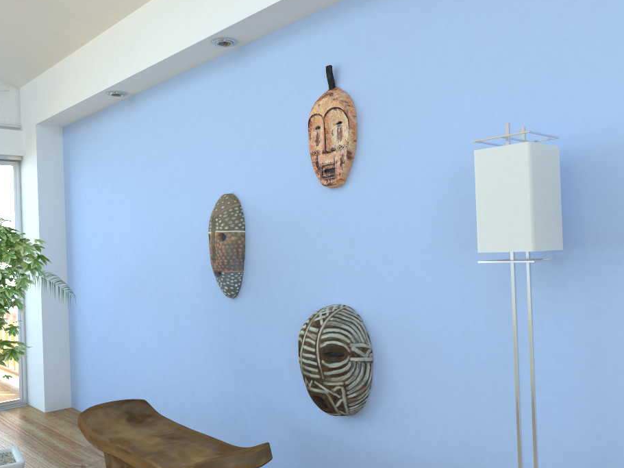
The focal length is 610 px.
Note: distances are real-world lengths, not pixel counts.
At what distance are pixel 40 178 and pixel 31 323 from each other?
3.79ft

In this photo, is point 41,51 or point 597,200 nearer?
point 597,200

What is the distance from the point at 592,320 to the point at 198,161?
2249 millimetres

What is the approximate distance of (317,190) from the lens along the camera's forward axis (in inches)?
104

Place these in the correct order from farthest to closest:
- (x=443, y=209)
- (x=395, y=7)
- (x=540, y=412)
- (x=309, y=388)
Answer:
(x=309, y=388)
(x=395, y=7)
(x=443, y=209)
(x=540, y=412)

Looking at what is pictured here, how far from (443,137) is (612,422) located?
3.49 feet

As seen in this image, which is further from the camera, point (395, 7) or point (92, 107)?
point (92, 107)

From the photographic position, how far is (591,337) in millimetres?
1774

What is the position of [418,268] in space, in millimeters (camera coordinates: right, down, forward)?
(394, 130, 2245)

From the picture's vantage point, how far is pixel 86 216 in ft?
14.8

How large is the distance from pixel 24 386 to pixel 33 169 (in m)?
1.75

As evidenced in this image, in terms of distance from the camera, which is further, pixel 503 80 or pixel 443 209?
pixel 443 209

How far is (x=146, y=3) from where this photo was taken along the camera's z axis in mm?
3355

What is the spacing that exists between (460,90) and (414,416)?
120 centimetres

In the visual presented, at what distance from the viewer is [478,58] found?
6.73 ft

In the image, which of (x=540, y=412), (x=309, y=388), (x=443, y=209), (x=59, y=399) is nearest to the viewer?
(x=540, y=412)

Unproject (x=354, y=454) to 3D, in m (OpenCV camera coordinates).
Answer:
(0.18, 0.91, 2.50)

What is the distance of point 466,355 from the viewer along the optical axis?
6.86ft

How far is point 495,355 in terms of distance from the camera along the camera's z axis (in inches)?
79.2

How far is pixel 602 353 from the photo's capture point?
175 centimetres

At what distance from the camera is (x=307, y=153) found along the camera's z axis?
2.70 meters

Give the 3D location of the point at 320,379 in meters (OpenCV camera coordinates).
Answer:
(0.03, 0.58, 2.40)

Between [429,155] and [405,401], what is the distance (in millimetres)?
929
